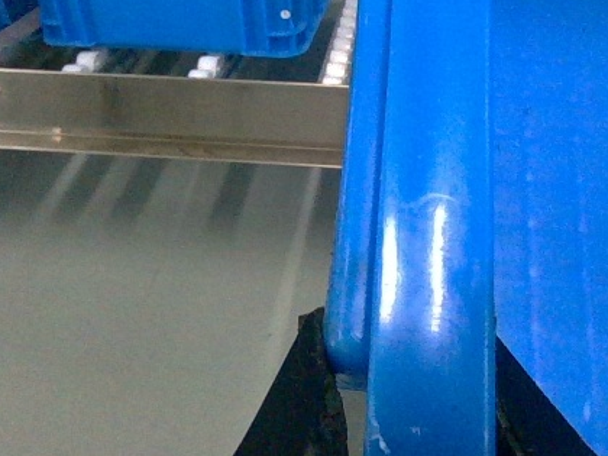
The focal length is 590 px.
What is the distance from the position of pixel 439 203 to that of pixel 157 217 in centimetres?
92.7

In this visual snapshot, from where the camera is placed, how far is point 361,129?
85 millimetres

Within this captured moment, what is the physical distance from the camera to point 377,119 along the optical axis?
8.4cm

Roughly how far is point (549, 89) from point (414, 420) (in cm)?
23.1

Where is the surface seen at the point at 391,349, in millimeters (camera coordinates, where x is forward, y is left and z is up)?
(70, -11, -15)

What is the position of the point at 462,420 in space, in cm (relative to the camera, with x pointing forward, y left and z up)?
(6.5, -1.8, -2.2)

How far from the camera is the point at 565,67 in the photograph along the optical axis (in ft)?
0.85

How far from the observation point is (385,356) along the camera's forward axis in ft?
0.23

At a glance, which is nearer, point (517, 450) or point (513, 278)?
point (517, 450)

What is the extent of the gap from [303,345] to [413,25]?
5.0cm

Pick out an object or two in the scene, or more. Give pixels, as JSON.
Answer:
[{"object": "silvery roller shelf", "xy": [110, 117]}]

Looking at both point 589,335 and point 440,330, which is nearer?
point 440,330

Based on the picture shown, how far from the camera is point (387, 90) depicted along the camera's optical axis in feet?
0.27

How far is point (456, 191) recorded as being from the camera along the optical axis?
7.6 cm

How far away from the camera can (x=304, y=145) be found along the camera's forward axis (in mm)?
639

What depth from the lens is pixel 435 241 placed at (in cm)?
7.4

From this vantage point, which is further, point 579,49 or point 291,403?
point 579,49

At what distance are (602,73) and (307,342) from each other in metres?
0.23
